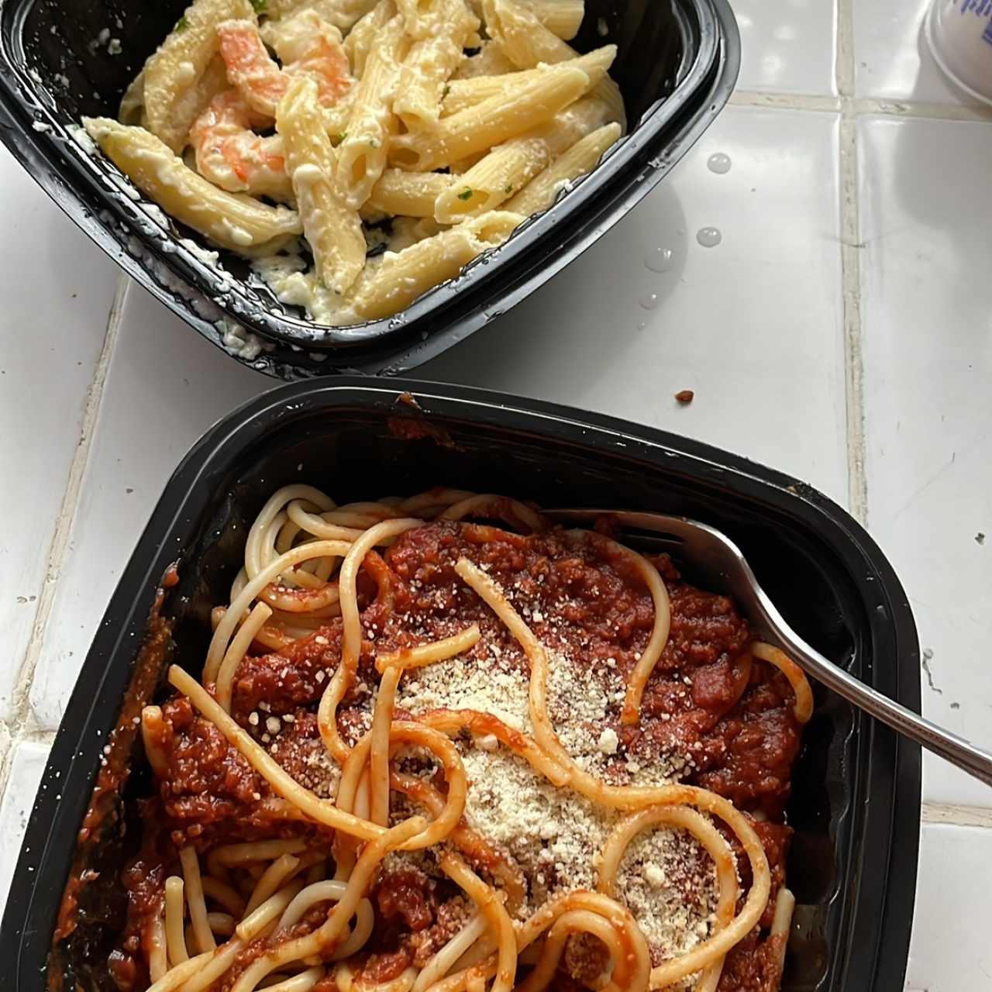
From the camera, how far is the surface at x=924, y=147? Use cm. 40.1 centimeters
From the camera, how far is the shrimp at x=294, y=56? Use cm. 37.8 centimeters
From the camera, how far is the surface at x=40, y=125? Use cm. 34.5 centimeters
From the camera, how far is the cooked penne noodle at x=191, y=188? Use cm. 35.4 centimeters
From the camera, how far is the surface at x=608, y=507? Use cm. 32.8 centimeters
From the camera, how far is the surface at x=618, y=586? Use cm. 32.4 centimeters
